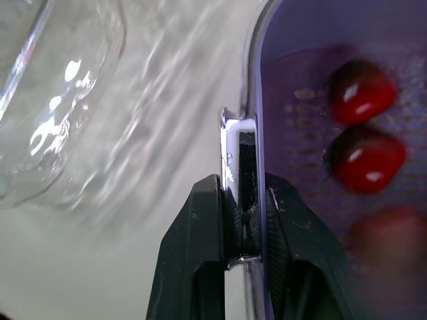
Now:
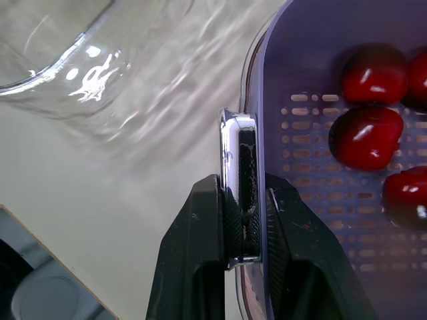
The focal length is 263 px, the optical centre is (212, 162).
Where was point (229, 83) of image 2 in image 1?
[186, 120]
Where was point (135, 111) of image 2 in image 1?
[92, 173]
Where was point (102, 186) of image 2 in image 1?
[75, 258]
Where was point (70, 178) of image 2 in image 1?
[41, 255]
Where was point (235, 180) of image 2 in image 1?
moved
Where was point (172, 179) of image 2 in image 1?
[146, 237]
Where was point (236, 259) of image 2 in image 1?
on the gripper
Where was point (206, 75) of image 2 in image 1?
[159, 117]
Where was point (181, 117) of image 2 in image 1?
[142, 168]
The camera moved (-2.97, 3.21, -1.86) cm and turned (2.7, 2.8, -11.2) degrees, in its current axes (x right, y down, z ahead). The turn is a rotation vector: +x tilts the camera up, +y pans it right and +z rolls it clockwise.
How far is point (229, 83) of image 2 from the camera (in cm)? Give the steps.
Match in image 1: (186, 120)
Lens distortion: small
Corrected for the turn = (186, 120) rotated by (-2.7, -2.8, 11.2) degrees = (181, 127)
Disparity in x = 181 - 229 = -48 px
Pixels from centre = 181 - 212 = -31 px
Depth = (focal length * move right - pixels from centre * move ahead) / disparity = (263 * (-2.97) - (-31) * (-1.86)) / (-48) = (-781.11 - 57.66) / (-48) = -838.77 / (-48) = 17.5 cm
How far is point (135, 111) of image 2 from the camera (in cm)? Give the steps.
Match in image 1: (92, 173)
Lens distortion: small
Corrected for the turn = (92, 173) rotated by (-2.7, -2.8, 11.2) degrees = (75, 160)
Disparity in x = 75 - 135 = -60 px
Pixels from centre = 75 - 212 = -137 px
Depth = (focal length * move right - pixels from centre * move ahead) / disparity = (263 * (-2.97) - (-137) * (-1.86)) / (-60) = (-781.11 - 254.82) / (-60) = -1035.93 / (-60) = 17.3 cm
